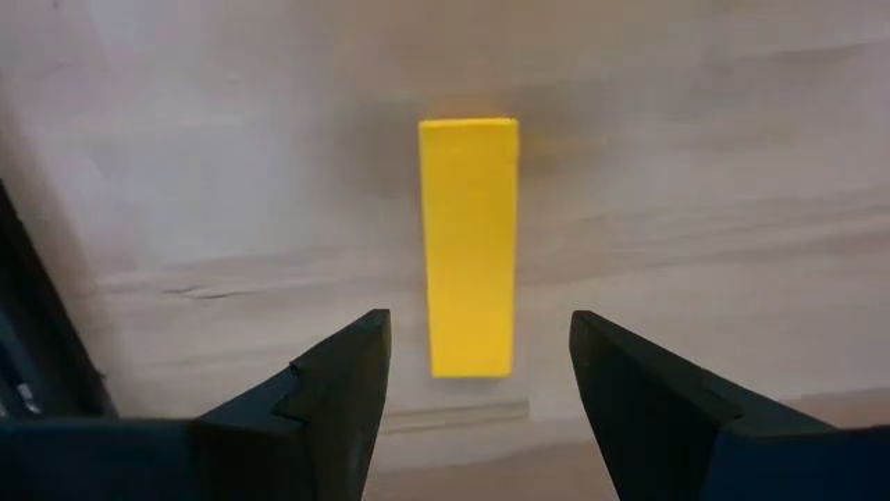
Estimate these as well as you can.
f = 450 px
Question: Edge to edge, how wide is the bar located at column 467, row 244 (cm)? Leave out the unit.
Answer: 3

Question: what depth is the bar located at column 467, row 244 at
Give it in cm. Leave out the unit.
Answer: 14

